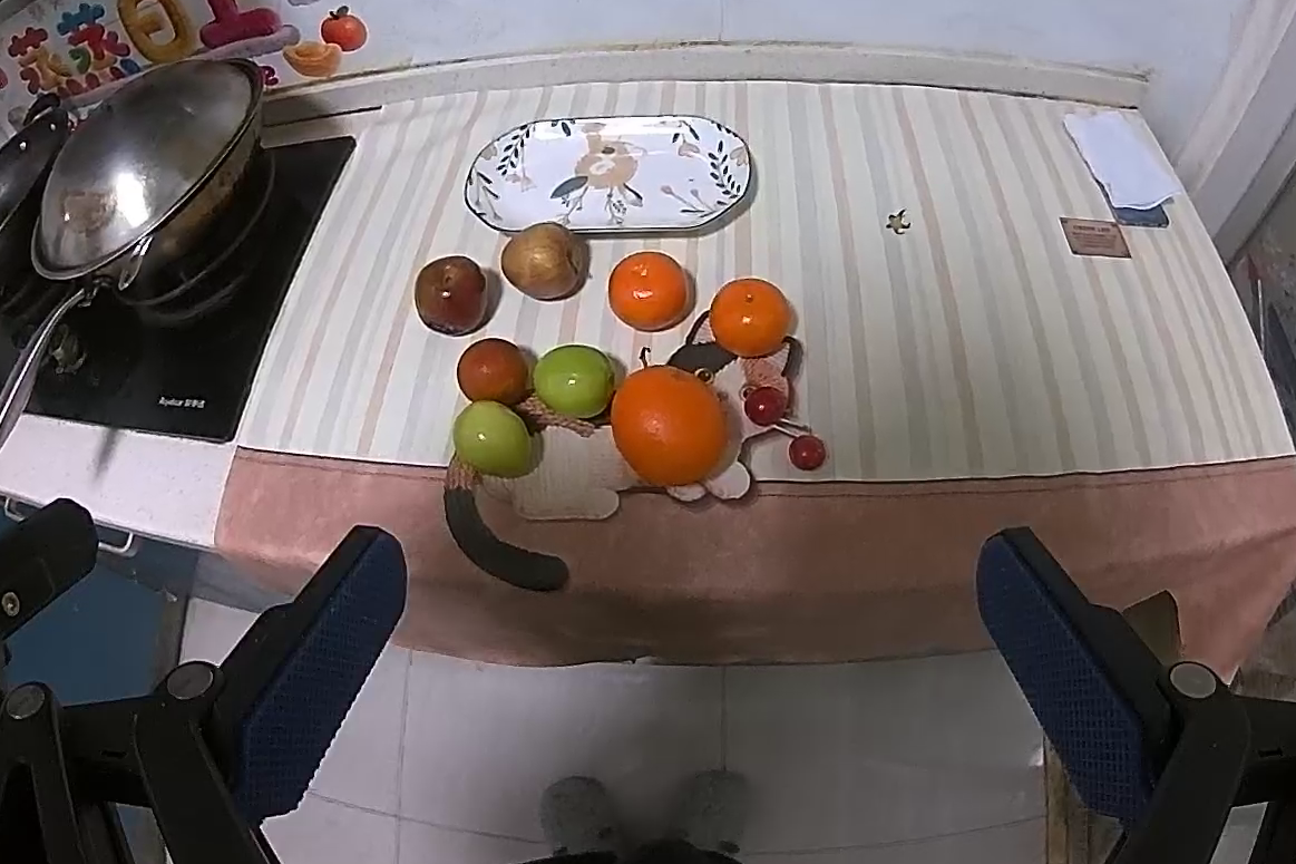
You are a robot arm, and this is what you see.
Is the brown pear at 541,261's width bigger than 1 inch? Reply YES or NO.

YES.

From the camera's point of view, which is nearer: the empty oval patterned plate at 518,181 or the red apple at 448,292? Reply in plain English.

Of the two, the empty oval patterned plate at 518,181 and the red apple at 448,292, the one nearest the camera is the red apple.

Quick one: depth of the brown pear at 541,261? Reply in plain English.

The brown pear at 541,261 sits 21.4 inches from the camera.

